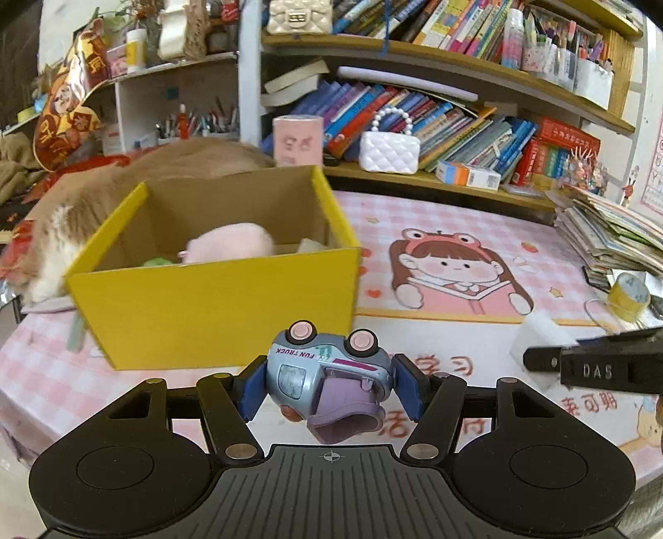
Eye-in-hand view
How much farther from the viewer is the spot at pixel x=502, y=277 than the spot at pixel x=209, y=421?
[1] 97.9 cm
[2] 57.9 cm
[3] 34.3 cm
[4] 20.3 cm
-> 3
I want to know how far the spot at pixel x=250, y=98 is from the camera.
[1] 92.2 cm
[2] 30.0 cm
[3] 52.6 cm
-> 3
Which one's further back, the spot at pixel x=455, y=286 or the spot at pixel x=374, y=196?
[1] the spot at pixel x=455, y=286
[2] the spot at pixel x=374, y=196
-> 2
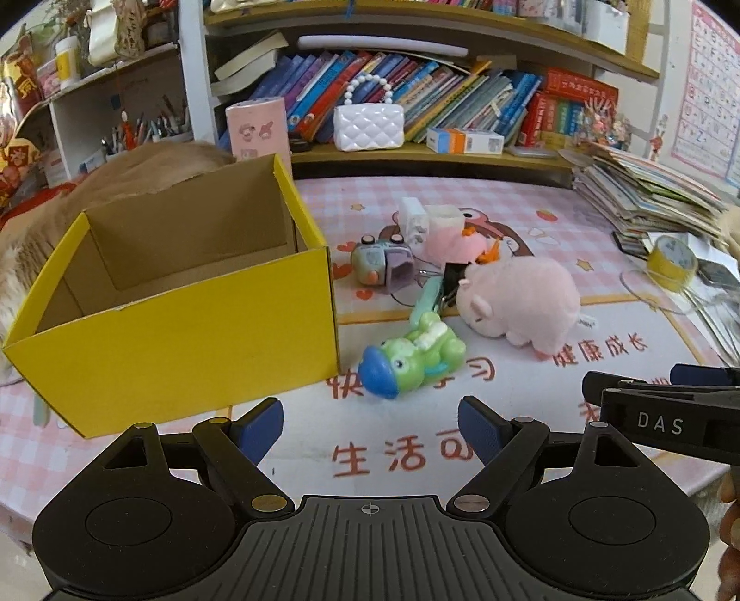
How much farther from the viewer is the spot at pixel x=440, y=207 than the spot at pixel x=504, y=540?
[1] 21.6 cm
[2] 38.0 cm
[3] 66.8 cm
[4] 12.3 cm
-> 2
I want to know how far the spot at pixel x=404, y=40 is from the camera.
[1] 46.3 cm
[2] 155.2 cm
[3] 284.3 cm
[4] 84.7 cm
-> 1
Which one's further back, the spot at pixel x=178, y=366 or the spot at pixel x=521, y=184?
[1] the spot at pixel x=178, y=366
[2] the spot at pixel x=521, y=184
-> 2
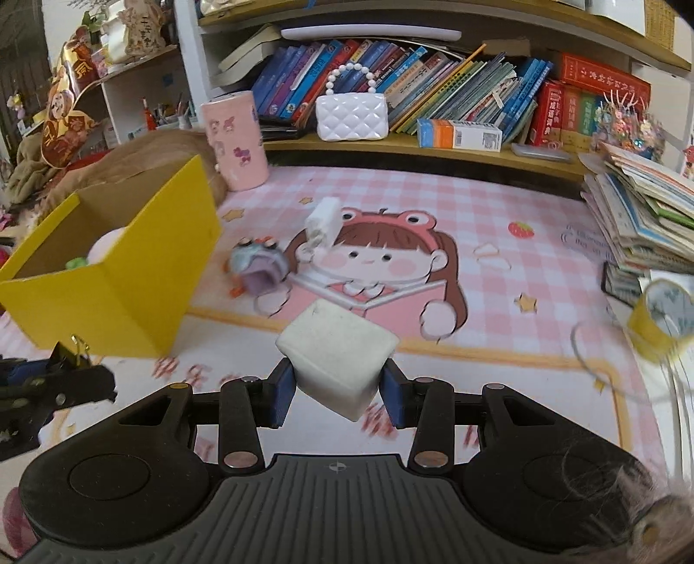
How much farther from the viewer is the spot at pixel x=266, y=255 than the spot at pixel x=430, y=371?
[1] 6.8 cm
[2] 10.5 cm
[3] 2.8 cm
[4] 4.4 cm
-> 1
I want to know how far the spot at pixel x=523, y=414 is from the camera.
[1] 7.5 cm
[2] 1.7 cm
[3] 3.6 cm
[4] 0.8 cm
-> 1
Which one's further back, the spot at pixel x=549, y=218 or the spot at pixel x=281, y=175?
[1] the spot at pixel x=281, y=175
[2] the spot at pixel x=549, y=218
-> 1
